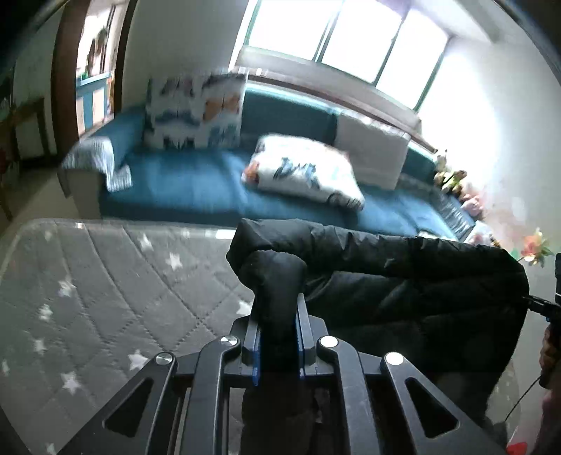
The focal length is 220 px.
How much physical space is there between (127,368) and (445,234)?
6.810ft

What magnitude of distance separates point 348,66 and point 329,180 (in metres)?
1.800

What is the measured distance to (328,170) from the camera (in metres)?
1.182

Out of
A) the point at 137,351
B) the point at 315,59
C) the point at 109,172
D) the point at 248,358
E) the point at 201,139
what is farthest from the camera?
the point at 315,59

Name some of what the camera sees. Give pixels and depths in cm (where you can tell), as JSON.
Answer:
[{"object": "blue sofa", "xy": [182, 189], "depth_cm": 92.1}, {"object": "grey star-quilted mattress", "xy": [105, 287], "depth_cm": 20.6}, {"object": "black puffer jacket", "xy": [403, 280]}]

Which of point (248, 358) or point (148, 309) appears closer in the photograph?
point (248, 358)

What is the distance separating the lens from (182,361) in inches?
2.53

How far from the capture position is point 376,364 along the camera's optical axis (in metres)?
0.065

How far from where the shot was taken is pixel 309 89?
1.507m

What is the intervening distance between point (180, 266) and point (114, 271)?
0.098 metres

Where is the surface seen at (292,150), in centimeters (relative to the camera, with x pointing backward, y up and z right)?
(-120.5, 54.0, 7.6)

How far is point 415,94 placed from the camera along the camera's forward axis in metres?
1.943

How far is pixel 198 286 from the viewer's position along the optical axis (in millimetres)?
259

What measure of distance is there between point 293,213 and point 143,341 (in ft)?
2.997

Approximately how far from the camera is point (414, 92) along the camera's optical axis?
1.925 m

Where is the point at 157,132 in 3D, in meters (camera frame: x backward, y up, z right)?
(-1.115, 0.711, -0.803)

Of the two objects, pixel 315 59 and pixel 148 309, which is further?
pixel 315 59

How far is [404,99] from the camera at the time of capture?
2024 mm
